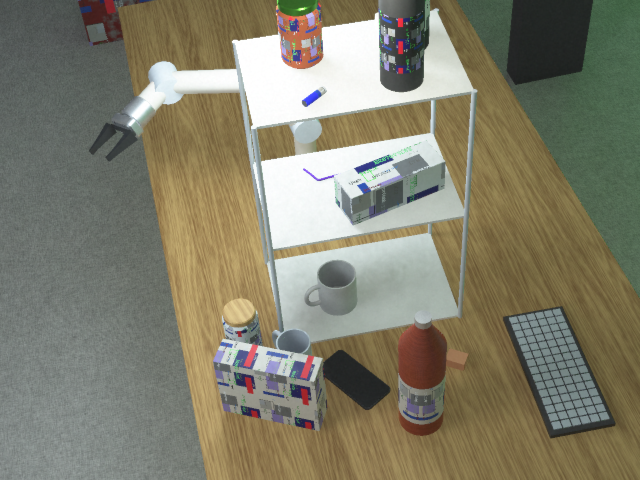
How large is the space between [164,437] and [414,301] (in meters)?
0.97

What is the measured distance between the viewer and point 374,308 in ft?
7.21

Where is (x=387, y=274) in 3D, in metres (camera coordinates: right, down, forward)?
(0.150, 0.077, 2.263)

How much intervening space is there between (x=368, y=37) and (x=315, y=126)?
18.77 inches

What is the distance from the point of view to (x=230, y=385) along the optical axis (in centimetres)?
196.9

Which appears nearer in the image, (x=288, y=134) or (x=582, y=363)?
(x=582, y=363)

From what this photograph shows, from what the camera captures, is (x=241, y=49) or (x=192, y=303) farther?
(x=192, y=303)

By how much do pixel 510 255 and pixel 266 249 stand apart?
0.55 meters

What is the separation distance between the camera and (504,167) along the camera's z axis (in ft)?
8.16

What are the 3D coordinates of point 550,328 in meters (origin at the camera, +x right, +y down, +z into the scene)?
(0.481, 0.185, 2.123)

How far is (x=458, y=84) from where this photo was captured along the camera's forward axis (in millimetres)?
1752

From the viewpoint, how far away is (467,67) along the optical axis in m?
2.77

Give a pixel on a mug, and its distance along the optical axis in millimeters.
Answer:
(335, 297), 2147 millimeters

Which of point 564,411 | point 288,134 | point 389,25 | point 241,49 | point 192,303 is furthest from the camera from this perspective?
point 288,134

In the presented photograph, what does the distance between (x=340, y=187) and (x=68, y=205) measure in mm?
1779

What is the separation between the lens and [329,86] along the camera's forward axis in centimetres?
176.9

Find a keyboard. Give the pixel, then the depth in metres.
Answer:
(558, 372), 2.041 metres

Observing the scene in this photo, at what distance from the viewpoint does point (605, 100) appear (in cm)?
368.7

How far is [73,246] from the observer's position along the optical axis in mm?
3335
